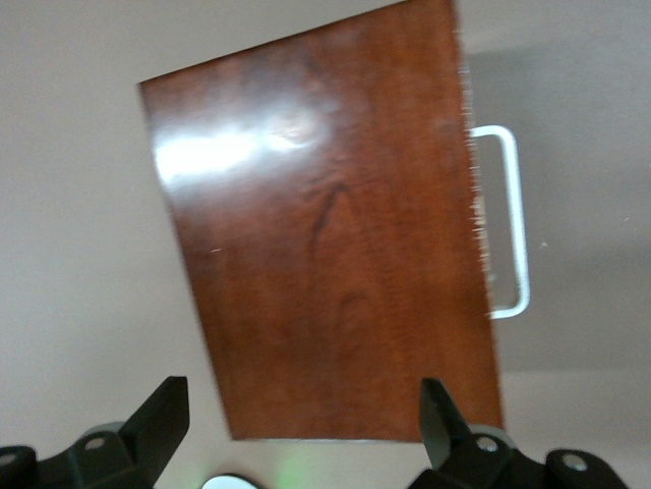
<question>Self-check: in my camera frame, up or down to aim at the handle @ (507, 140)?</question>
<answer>up</answer>
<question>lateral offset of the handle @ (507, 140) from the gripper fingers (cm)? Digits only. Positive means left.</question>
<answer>-21.8</answer>
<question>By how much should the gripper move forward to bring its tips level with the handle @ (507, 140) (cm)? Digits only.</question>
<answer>31.0</answer>
